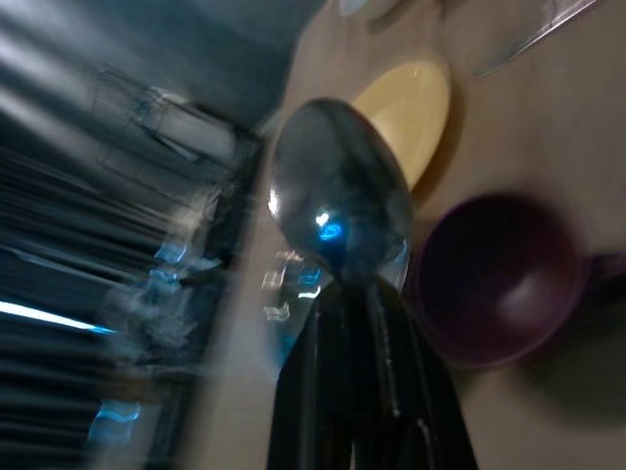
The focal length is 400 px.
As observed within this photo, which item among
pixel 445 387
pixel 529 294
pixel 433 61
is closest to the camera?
pixel 445 387

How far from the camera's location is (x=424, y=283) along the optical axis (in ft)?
0.79

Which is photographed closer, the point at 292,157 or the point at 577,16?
the point at 292,157

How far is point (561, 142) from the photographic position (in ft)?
0.86

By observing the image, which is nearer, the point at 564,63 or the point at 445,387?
the point at 445,387

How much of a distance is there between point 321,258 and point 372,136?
40 millimetres

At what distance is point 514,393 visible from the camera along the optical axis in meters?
0.23

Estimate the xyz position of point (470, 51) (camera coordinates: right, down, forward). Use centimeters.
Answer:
(14.7, -17.4, 37.7)

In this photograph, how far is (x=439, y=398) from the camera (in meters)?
0.07

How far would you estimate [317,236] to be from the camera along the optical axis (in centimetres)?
10.9

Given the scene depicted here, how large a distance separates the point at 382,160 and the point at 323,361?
6.3cm

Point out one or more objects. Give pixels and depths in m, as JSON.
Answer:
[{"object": "spoon", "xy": [336, 195], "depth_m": 0.107}]

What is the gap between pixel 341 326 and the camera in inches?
3.20

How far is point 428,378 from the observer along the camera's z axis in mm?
71

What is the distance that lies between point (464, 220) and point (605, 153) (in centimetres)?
9.5

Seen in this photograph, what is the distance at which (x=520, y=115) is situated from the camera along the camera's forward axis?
300 millimetres

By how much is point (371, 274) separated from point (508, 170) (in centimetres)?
23.6

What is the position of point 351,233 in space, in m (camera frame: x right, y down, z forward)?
(0.009, 0.000, 0.102)
